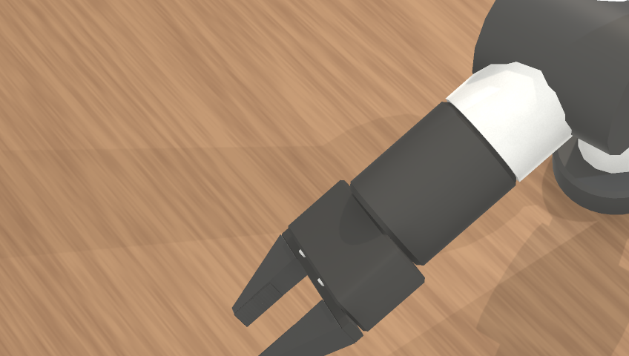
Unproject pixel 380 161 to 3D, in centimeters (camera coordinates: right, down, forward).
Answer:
(3.6, -0.9, 75.4)

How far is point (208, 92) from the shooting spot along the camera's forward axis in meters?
1.298

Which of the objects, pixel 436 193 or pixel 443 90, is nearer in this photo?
pixel 436 193

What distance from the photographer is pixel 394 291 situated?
731 mm

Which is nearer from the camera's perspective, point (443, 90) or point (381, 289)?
point (381, 289)

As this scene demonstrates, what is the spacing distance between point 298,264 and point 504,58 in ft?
0.544

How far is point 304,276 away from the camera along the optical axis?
0.794 m

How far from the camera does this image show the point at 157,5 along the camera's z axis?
4.476ft

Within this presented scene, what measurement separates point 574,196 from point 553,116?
1.447 ft

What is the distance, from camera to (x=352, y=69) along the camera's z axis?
1286 mm

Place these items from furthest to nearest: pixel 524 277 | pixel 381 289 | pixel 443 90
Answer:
pixel 443 90 → pixel 524 277 → pixel 381 289

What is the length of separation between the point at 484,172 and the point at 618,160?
1.390 ft

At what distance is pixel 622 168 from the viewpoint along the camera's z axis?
113.9 centimetres

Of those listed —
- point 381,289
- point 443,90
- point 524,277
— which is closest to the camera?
point 381,289

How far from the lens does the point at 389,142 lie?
4.058 feet

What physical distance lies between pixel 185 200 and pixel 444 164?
1.760 feet

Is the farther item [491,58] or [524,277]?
[524,277]

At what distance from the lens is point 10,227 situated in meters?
1.250

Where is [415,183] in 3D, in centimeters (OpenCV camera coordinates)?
(5.4, 0.3, 73.6)

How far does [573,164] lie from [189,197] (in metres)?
0.340

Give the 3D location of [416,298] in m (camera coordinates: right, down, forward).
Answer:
(0.085, 0.100, 1.150)

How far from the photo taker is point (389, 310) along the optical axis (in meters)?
0.735

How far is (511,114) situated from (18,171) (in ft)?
2.193
